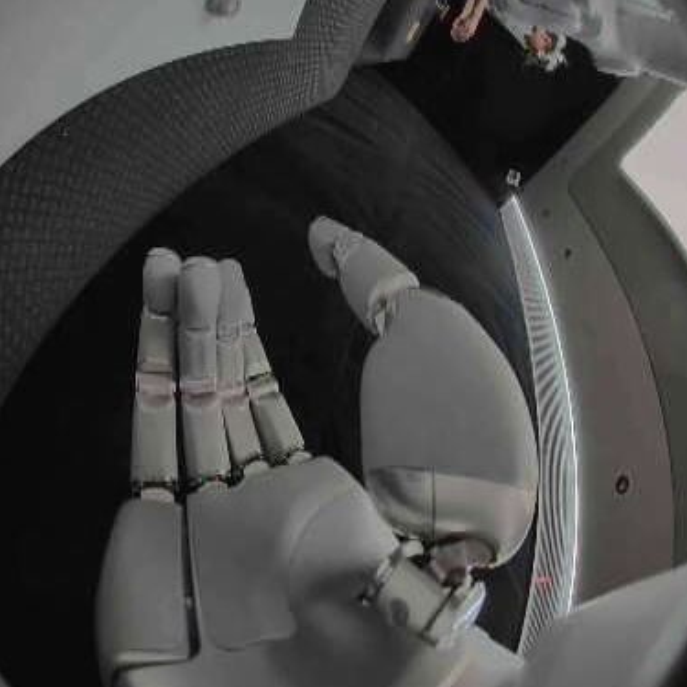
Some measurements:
foreground pick, pixel (295, 98) vs pixel (151, 207) ... pixel (151, 207)
sensor-to-pixel (273, 81) distance (cm) ... 26.1
front-most of pixel (224, 129), pixel (446, 118) ... pixel (224, 129)
depth at pixel (264, 54) (cm) ... 19.9
